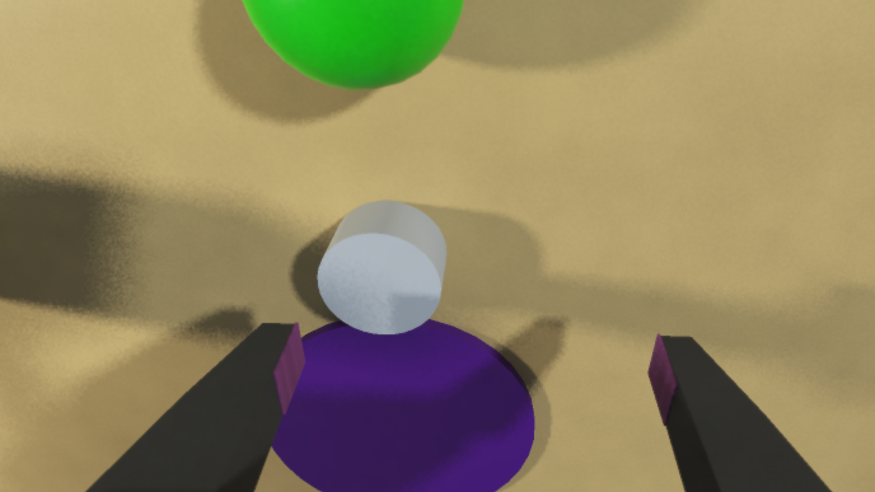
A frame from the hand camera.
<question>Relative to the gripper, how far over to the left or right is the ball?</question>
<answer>left: 19 millimeters</answer>
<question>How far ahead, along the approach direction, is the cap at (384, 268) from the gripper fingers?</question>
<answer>17 millimeters</answer>
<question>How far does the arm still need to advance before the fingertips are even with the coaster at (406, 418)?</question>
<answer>30 millimeters</answer>
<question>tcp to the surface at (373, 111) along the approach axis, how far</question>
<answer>37 millimeters</answer>
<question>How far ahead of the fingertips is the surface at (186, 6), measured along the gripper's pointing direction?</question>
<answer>38 millimeters</answer>
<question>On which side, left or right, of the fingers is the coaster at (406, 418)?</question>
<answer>left</answer>
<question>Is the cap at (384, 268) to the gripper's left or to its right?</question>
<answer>left</answer>
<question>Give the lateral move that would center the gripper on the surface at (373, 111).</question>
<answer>left: 27 millimeters</answer>
